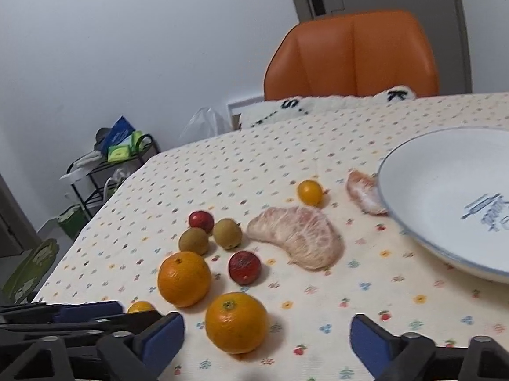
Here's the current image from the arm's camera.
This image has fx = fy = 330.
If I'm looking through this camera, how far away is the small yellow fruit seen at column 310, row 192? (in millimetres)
296
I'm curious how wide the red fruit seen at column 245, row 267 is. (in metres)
0.026
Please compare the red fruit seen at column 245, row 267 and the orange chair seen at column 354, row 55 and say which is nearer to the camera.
red fruit
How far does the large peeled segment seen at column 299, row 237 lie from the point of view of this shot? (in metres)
0.252
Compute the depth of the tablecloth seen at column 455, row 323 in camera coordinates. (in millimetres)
168
